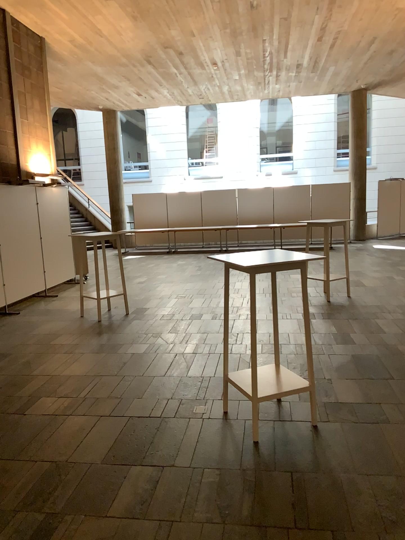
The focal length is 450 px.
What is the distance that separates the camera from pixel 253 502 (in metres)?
2.34

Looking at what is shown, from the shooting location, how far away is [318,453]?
2.75 meters

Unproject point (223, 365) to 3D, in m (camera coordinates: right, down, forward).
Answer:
(0.16, 0.73, 3.26)

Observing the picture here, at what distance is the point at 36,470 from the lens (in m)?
2.70

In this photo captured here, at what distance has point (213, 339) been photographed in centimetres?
497

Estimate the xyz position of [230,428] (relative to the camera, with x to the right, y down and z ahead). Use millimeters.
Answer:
(197, 1140, 3119)

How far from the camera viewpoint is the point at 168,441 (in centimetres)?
298

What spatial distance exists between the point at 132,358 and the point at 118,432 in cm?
145

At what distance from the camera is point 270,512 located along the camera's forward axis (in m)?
2.26

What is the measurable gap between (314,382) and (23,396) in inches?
95.5

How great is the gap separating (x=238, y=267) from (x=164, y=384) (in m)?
1.51

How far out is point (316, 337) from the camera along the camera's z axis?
493 centimetres

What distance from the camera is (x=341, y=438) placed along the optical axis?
2.90 m

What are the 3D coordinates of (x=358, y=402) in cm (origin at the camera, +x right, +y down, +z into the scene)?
(118, 104, 337)

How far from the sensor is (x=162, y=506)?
2.34 metres

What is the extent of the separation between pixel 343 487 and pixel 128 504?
116 centimetres
